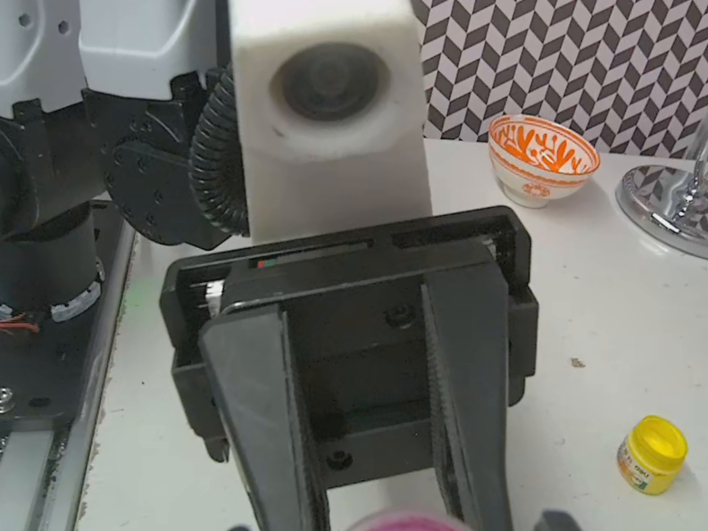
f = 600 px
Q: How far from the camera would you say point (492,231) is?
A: Roughly 177 mm from the viewpoint.
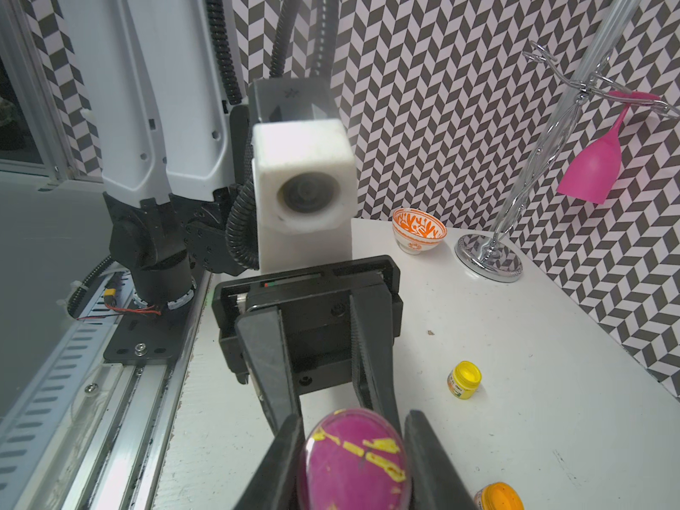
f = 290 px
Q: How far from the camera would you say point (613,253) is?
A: Roughly 550 mm from the viewpoint.
